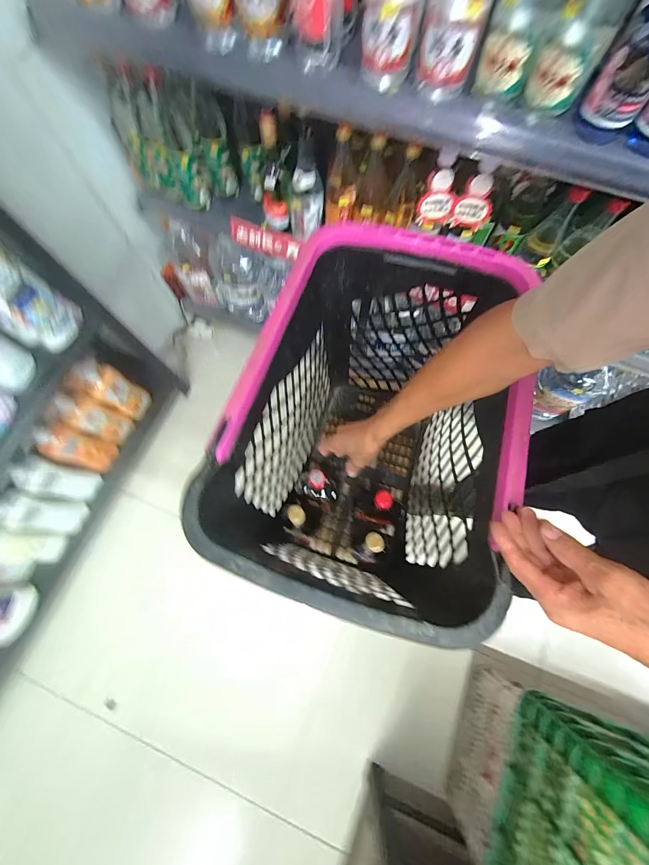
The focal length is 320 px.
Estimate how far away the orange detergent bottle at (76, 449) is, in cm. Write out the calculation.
Edges: (34, 437), (114, 463)
Physical size ≈ 23.8 cm
Size in pixels = √((114 − 34)² + (463 − 437)²) = 84 px
Distance from the camera = focal length × physical size ÷ size in pixels = 320 × 23.8 ÷ 84 = 90.7 cm
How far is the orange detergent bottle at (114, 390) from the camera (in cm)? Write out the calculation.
Edges: (73, 367), (149, 407)
Physical size ≈ 26.1 cm
Size in pixels = √((149 − 73)² + (407 − 367)²) = 86 px
Distance from the camera = focal length × physical size ÷ size in pixels = 320 × 26.1 ÷ 86 = 97.1 cm
